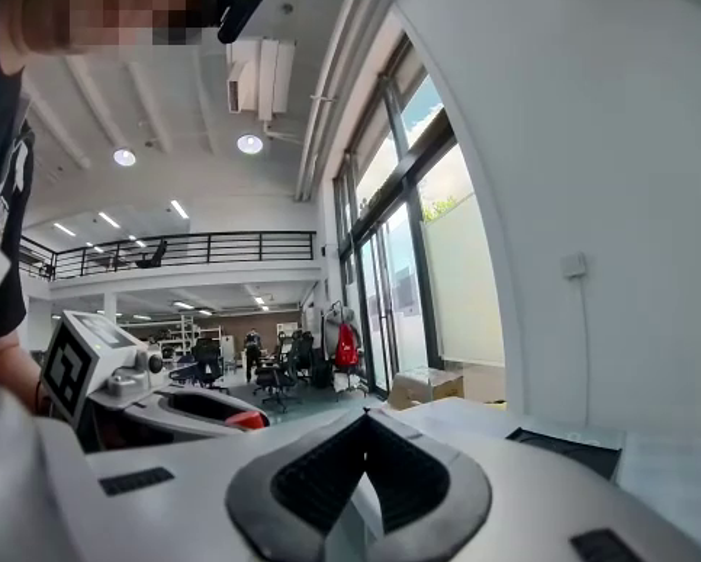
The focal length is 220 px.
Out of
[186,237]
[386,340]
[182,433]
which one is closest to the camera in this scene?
[182,433]

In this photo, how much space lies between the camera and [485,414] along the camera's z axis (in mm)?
631

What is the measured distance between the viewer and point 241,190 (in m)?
5.40

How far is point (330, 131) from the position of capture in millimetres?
3907

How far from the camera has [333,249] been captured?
4.67 meters

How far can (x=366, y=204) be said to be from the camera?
3072 millimetres

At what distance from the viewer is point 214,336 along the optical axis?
6.13 m

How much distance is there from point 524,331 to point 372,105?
13.267ft

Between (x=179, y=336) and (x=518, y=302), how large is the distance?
6111 millimetres

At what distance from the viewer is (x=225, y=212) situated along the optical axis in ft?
17.36

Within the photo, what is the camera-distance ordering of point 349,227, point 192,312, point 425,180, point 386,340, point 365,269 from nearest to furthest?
point 425,180 → point 386,340 → point 365,269 → point 349,227 → point 192,312

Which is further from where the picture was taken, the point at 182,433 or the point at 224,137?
the point at 224,137

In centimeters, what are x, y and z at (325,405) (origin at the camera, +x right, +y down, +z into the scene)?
(-38.0, 177.7, 283.6)

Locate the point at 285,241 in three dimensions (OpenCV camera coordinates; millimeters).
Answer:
(-1628, -989, 5420)

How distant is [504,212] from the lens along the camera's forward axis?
898 mm

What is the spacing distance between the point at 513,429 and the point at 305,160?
5.39 m

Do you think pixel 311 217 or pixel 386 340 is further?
pixel 311 217

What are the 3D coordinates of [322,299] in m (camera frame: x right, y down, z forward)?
(-0.639, 0.429, 5.029)

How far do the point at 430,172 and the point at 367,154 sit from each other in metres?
2.16

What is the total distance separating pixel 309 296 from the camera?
5.90 m

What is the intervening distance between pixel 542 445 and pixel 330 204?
5172 mm

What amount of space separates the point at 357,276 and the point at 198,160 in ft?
17.73

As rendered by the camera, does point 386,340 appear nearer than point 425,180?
No
